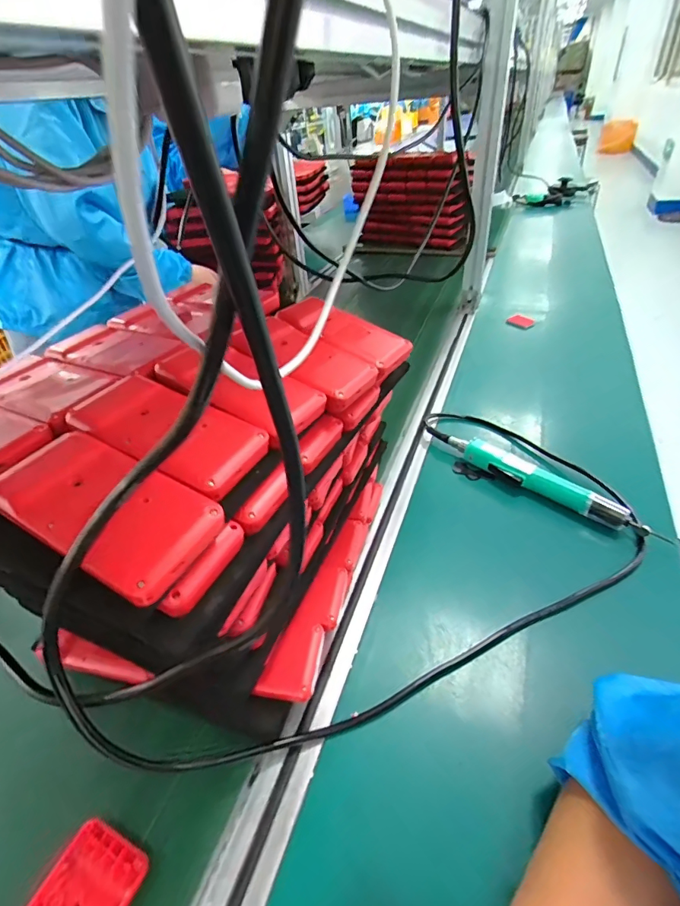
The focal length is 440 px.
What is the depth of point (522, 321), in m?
0.967
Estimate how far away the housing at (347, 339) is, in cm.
40.1
